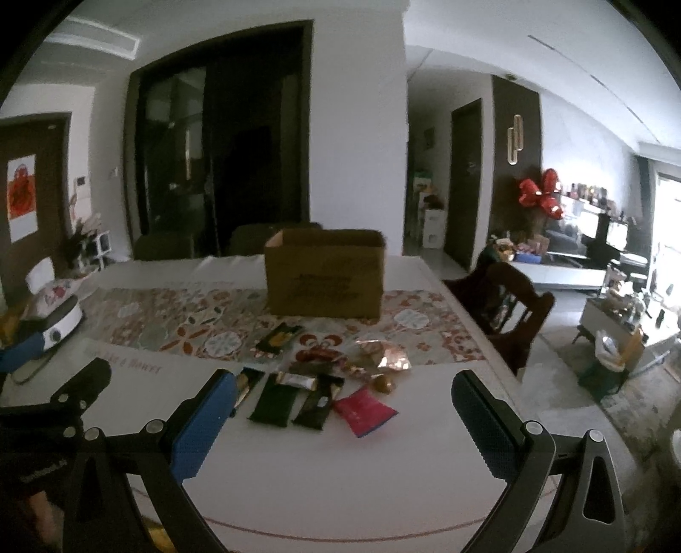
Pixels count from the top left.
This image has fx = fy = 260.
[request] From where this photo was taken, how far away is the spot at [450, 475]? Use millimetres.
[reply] 221mm
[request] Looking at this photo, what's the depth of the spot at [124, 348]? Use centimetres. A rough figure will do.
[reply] 39cm
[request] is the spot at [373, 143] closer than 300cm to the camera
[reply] yep
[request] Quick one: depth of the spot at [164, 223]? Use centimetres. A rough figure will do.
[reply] 170cm
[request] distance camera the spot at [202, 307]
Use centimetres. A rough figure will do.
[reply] 56cm
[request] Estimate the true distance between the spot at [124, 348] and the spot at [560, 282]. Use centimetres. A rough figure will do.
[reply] 334cm
